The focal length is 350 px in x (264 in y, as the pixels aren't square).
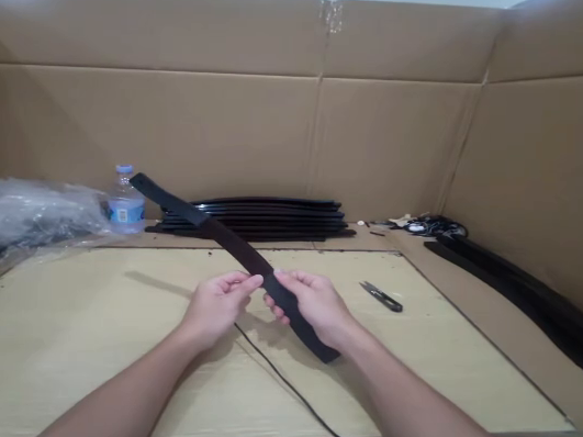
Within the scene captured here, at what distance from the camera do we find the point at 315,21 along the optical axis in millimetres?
637

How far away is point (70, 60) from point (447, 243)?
942mm

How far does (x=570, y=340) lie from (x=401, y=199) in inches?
19.60

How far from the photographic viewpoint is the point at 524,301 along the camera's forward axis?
58.6 centimetres

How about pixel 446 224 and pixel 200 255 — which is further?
pixel 446 224

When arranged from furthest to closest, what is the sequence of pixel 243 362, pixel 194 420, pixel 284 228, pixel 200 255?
pixel 284 228 > pixel 200 255 > pixel 243 362 > pixel 194 420

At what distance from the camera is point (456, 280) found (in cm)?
64.8

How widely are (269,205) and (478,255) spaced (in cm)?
45.2

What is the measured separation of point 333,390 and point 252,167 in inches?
23.45

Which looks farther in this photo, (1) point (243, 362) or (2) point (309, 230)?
(2) point (309, 230)

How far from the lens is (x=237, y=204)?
792mm

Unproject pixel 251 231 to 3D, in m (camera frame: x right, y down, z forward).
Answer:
(-0.092, 0.038, 0.784)

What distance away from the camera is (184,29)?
0.621m

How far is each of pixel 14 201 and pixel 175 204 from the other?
31.7cm

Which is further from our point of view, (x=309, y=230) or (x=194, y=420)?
(x=309, y=230)

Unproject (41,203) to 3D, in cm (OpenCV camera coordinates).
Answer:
(-43.0, -3.4, 55.8)

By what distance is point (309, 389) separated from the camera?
388 millimetres

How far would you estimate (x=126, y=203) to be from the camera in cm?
72.9

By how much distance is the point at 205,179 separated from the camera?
80.9 cm

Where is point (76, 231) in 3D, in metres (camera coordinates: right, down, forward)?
(-0.429, 0.036, 0.659)

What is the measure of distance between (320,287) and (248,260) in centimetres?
9.6

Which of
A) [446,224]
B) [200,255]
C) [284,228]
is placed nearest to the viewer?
[200,255]

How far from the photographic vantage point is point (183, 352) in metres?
0.359
